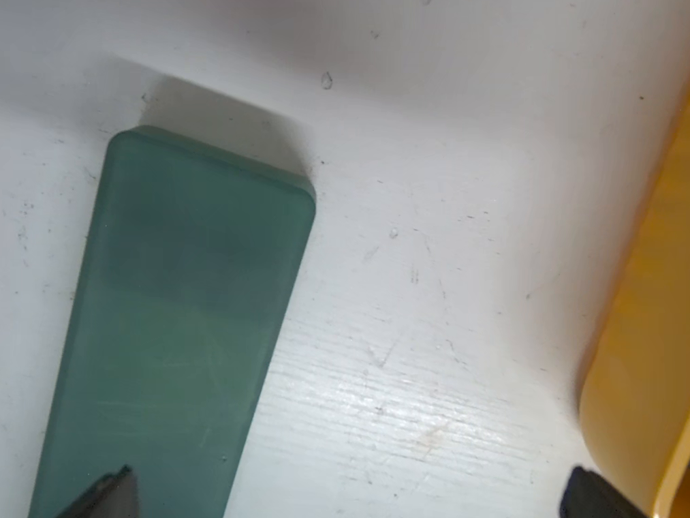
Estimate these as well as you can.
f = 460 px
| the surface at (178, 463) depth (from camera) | 17.3cm |
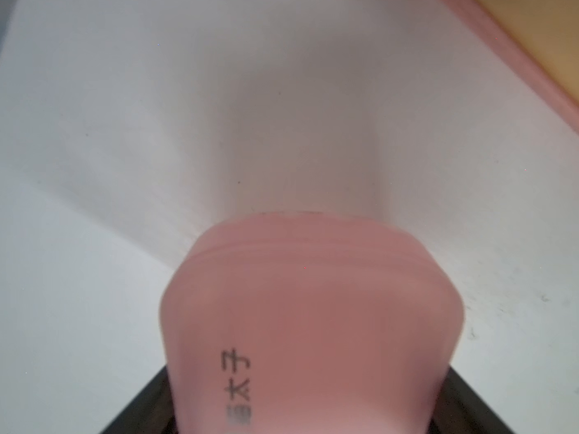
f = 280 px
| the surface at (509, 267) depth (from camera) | 10.8cm |
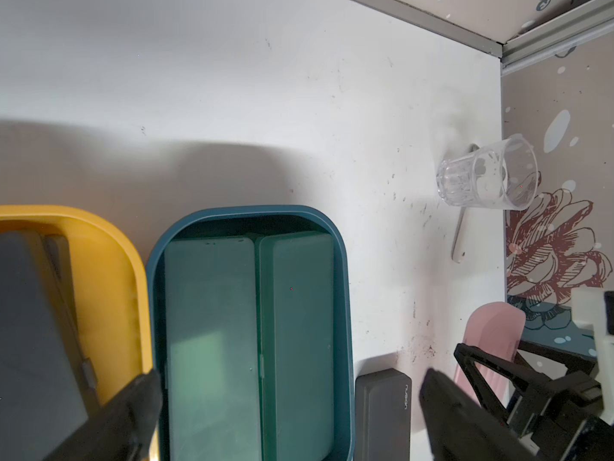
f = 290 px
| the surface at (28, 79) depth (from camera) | 19.7cm |
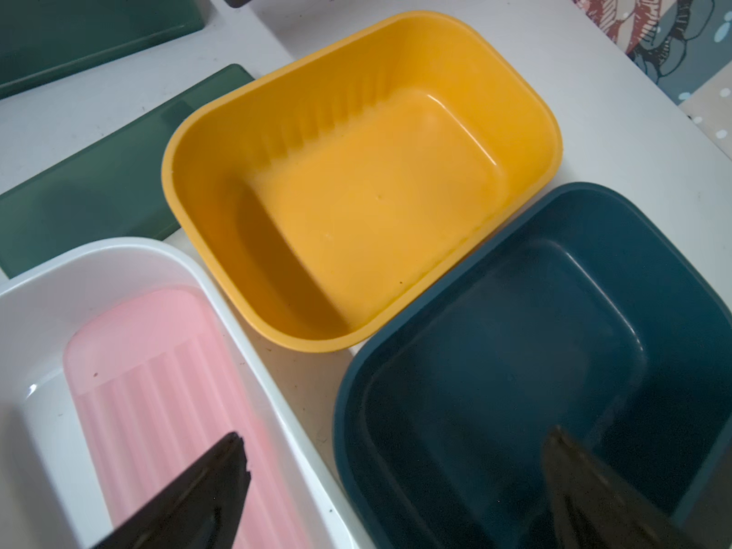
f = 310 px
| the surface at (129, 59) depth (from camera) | 27.9cm |
